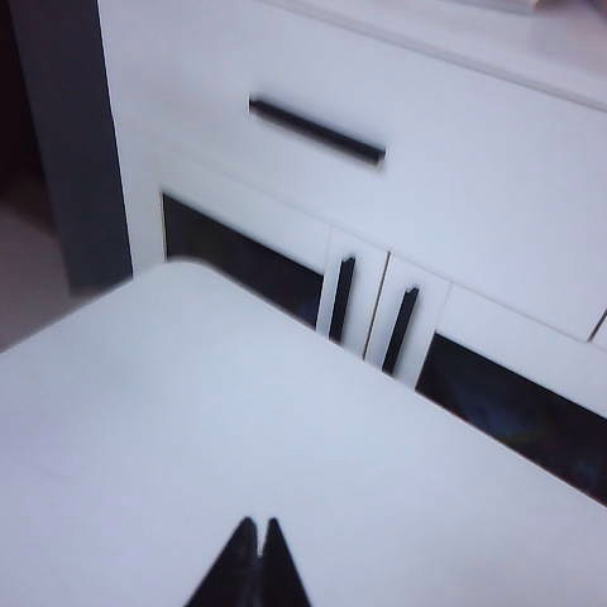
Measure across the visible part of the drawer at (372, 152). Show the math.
True size ~ 18.2 cm
Opposite edges: (346, 227), (408, 51)
Apparent size = sqrt((408 - 346)**2 + (227 - 51)**2) = 187 px
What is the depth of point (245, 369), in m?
0.59
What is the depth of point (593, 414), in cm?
54.5
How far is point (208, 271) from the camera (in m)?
0.70
